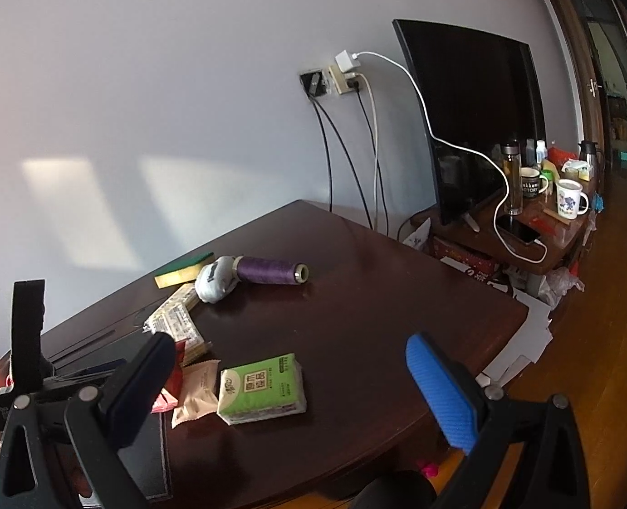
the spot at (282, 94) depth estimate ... 593 millimeters
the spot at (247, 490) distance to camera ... 140 millimeters
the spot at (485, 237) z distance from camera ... 641 millimeters
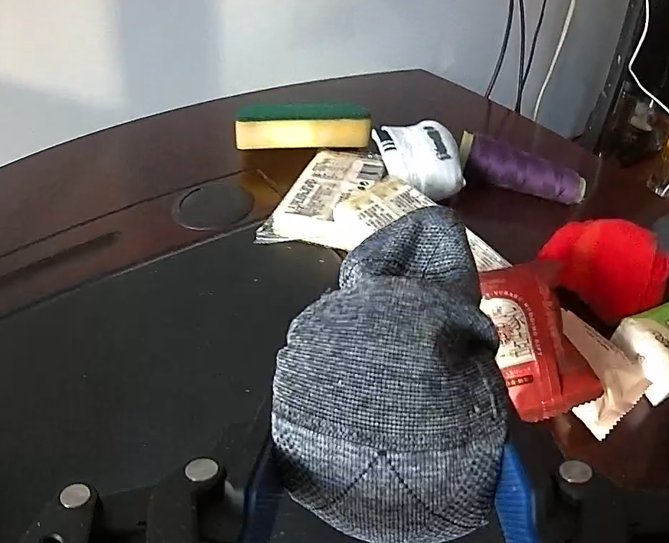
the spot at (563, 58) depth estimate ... 782 millimeters
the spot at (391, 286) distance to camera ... 101 millimeters
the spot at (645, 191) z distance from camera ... 375 millimeters
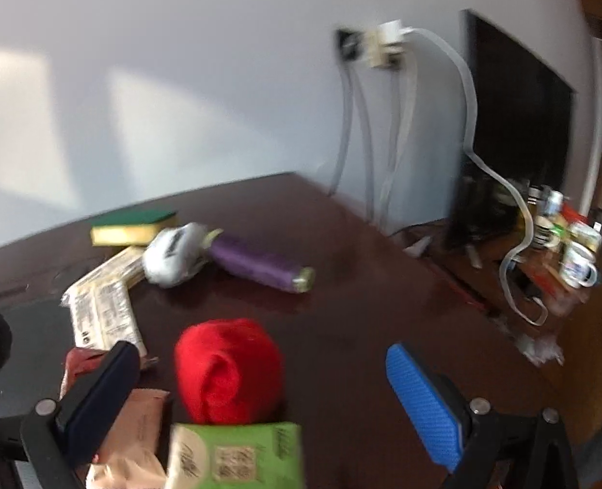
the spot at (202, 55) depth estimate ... 423 millimeters
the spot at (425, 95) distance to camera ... 646 millimeters
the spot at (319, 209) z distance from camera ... 433 millimeters
